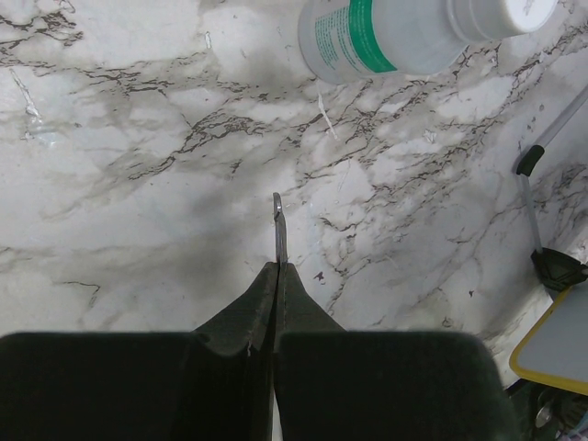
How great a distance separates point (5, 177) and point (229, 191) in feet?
0.292

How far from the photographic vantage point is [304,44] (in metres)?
0.173

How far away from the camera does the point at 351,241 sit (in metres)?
0.223

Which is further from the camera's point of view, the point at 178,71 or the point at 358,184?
the point at 358,184

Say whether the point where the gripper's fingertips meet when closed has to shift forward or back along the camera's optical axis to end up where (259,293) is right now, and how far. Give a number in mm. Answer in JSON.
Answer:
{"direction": "back", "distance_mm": 42}

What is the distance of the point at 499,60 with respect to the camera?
24.6 cm

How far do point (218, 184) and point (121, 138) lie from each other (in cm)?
4.6

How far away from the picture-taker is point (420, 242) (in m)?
0.252

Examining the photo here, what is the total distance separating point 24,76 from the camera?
131 millimetres

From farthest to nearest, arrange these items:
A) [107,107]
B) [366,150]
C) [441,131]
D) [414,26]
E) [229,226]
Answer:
[441,131], [366,150], [229,226], [107,107], [414,26]

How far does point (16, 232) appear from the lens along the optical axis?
0.465 ft

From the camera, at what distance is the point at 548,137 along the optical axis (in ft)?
0.965

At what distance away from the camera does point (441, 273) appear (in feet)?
0.893

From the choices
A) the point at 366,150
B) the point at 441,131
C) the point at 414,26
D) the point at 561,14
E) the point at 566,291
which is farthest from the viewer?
the point at 566,291

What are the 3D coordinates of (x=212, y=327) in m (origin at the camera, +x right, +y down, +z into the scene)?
(-0.019, 0.023, 0.082)

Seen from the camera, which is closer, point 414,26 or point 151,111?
point 414,26

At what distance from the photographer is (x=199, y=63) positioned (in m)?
0.158

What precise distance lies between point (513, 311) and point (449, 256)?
0.123 meters

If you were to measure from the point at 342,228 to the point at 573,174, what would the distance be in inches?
10.07

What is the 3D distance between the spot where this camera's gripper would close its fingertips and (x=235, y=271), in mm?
50

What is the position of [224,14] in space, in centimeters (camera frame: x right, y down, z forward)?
(-3.2, -9.3, 15.8)

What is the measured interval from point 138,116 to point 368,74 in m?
0.102

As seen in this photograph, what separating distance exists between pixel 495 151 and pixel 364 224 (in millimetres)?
127

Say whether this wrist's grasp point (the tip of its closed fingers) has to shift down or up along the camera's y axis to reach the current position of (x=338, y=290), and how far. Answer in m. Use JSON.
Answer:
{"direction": "down", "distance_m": 0.023}

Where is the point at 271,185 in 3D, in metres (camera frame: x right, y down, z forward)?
(-0.013, -0.021, 0.189)

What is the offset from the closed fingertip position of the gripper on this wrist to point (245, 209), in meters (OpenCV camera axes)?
(-0.020, -0.027, 0.036)
